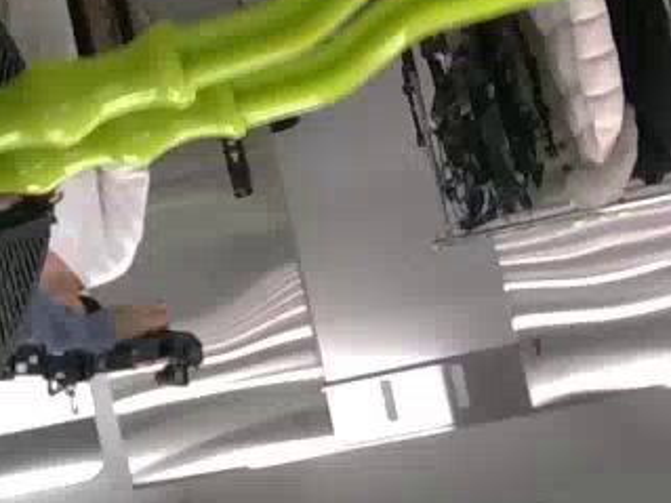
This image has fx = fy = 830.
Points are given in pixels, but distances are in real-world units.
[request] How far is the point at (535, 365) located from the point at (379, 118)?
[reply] A string stretched from the point at (535, 365) to the point at (379, 118) would measure 6.2 feet.
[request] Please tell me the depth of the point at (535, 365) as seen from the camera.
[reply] Relative to the camera, the point at (535, 365) sits at a depth of 12.5 feet.
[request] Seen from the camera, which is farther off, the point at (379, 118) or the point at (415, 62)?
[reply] Between the point at (379, 118) and the point at (415, 62), the one lying at greater depth is the point at (379, 118).
